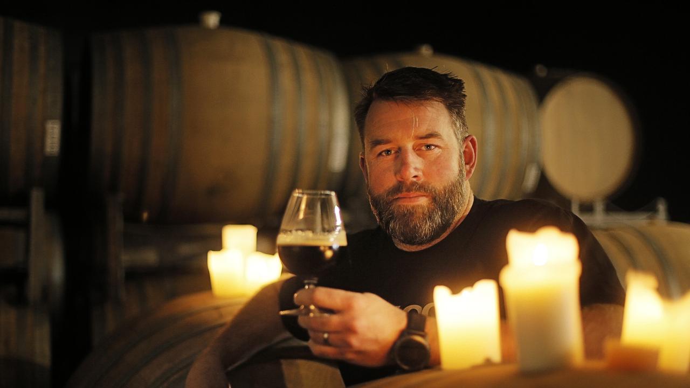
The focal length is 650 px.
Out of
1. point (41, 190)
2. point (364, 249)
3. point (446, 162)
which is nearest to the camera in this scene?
point (446, 162)

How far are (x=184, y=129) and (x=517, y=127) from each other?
1871mm

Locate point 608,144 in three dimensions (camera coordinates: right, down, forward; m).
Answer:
(1.70, -0.32, 4.19)

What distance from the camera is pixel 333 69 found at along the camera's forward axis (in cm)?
344

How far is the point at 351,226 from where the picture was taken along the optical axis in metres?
3.42

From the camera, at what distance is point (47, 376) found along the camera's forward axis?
8.73ft

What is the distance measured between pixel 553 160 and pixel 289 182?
1.82 metres

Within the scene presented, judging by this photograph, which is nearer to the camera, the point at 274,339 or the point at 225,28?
the point at 274,339

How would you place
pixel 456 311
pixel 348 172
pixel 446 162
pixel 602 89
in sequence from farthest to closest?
pixel 602 89
pixel 348 172
pixel 446 162
pixel 456 311

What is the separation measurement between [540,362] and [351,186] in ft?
9.44

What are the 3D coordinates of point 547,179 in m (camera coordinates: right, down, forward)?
(1.26, -0.09, 4.05)

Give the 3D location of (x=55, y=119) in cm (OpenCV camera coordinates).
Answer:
(-130, -33, 291)

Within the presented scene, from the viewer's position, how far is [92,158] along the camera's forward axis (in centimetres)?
295

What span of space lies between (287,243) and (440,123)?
353mm

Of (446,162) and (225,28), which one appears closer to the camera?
(446,162)

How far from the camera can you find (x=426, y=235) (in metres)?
1.28

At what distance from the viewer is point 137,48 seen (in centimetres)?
304

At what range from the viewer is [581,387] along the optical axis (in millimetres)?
624

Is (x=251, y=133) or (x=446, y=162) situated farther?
(x=251, y=133)

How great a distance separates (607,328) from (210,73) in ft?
7.85

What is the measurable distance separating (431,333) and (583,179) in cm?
346

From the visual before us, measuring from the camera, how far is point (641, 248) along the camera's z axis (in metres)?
2.27

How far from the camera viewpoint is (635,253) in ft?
7.34
